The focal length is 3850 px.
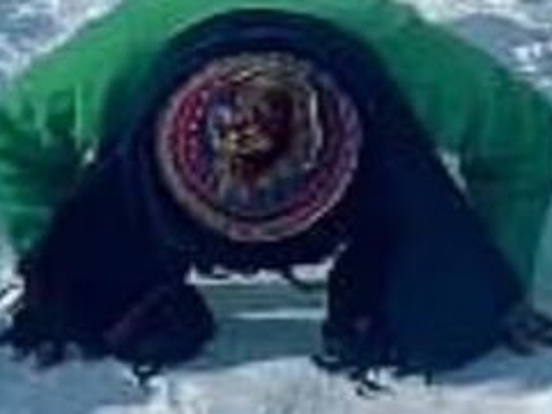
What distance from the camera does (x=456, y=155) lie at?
18.5 feet

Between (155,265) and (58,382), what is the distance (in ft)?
0.72

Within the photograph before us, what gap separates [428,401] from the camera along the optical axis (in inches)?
218

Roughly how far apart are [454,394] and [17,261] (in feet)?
2.29

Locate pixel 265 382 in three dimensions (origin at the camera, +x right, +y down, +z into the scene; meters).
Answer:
(-0.02, 0.26, 5.59)

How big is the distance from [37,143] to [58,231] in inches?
7.4

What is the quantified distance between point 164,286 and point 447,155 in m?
0.46

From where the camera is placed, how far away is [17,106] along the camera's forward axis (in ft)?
18.7

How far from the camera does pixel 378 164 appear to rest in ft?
18.0

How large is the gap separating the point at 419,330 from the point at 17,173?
652 millimetres

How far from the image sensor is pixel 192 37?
560 cm

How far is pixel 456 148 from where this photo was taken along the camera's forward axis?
560 centimetres

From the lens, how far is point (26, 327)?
562 centimetres

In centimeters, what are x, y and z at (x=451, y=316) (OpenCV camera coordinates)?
(25, 16, 553)

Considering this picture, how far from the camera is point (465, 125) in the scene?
559cm

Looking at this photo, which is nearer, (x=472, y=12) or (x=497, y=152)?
(x=497, y=152)

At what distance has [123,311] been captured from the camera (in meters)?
5.60

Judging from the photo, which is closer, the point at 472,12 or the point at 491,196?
the point at 491,196

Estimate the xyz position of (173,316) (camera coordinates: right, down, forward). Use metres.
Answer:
(-0.15, 0.16, 5.62)

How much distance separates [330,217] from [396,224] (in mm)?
100
